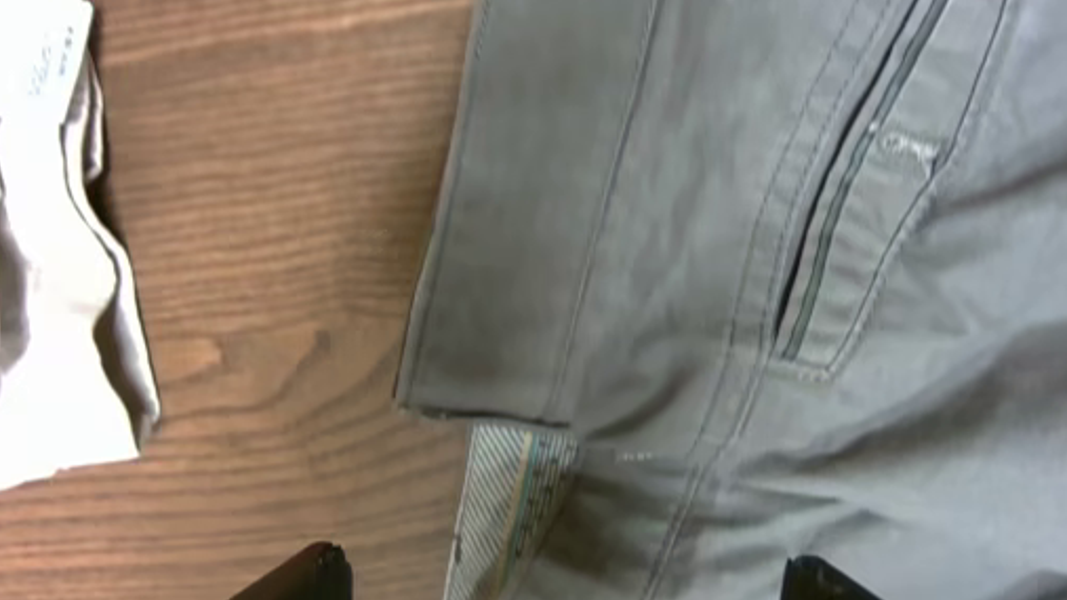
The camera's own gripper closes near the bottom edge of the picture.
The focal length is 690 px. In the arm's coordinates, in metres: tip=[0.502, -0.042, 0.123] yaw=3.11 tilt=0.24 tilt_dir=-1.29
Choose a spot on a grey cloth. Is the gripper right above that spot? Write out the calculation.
Grey cloth: pixel (834, 255)
Where the gripper would land: (594, 367)
Gap right in the image ≈ 0.069 m
Gap up in the image ≈ 0.035 m
Image right, in the arm's axes = (cos(yaw), sin(yaw)) = (cos(3.11), sin(3.11)) = (-1.000, 0.032)
Image up, in the arm's axes = (-sin(yaw), cos(yaw)) = (-0.032, -1.000)
Move = gap right × image right + gap up × image up = 0.069 × (-1.000, 0.032) + 0.035 × (-0.032, -1.000) = (-0.070, -0.033) m
New position = tip + move = (0.502, -0.042) + (-0.070, -0.033) = (0.432, -0.075) m
Length of the move = √((-0.070)² + (-0.033)²) = 0.077 m
Lined up (within 0.02 m)? 0.077 ≥ 0.02, so no
